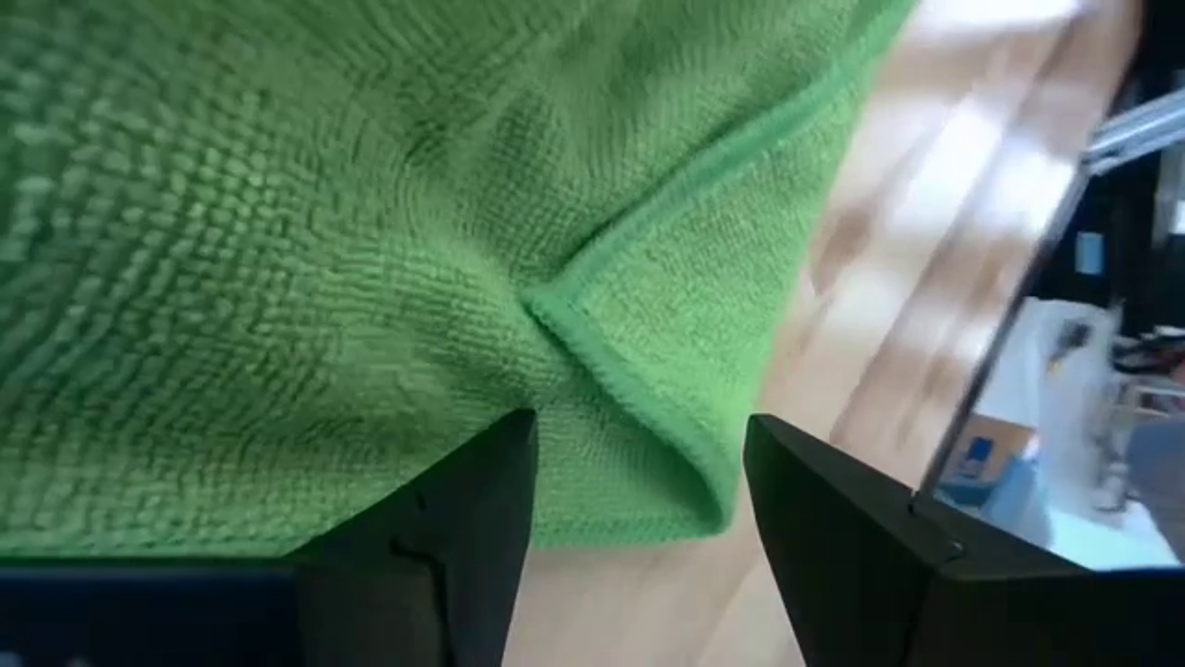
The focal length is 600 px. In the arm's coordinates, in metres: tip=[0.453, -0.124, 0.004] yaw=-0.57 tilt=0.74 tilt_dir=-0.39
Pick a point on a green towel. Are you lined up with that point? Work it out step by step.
Green towel: at (389, 219)
Where the gripper would land if lowered vertically: (598, 422)
Offset right in the image: about -0.039 m
Offset up in the image: about 0.041 m
Image right, in the arm's axes = (cos(yaw), sin(yaw)) = (cos(-0.57), sin(-0.57)) = (0.842, -0.540)
Image up, in the arm's axes = (-sin(yaw), cos(yaw)) = (0.540, 0.842)
Move = offset right * image right + offset up * image up = -0.039 * (0.842, -0.540) + 0.041 * (0.540, 0.842) = (-0.011, 0.056) m
Goal = tip + move = (0.453, -0.124) + (-0.011, 0.056) = (0.442, -0.068) m
Distance to move = sqrt((-0.011)^2 + 0.056^2) = 0.057 m
Lined up (within 0.02 m)? 0.057 >= 0.02, so no
